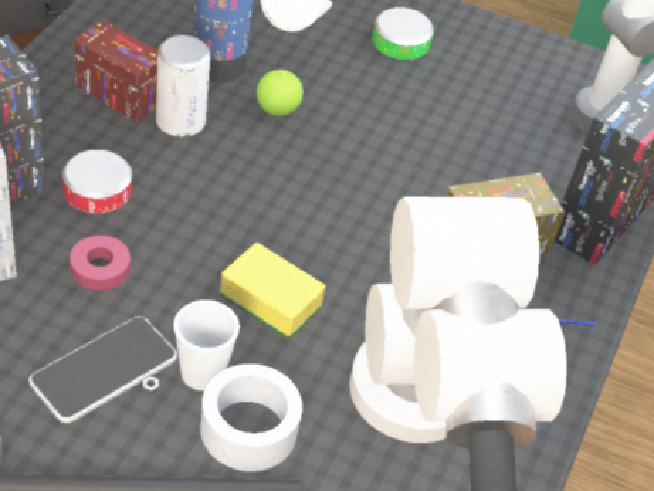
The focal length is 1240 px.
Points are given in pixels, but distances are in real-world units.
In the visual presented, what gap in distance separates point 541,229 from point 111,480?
0.617 m

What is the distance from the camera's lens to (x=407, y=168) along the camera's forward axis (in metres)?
1.653

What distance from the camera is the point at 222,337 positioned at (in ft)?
4.477

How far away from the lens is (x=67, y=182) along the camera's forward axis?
4.959ft

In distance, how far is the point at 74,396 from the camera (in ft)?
4.354

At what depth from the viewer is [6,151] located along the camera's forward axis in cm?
145.1

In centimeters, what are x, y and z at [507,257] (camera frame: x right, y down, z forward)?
(16.5, 1.1, 115.4)

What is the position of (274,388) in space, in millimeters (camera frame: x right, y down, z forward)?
(-56, 153, 1332)

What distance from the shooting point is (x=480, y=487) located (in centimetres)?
111.2

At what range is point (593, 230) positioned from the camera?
154.1 centimetres

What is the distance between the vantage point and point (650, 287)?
2877 millimetres

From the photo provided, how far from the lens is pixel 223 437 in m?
1.271

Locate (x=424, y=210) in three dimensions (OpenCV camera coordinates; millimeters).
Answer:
(90, -32, 1160)
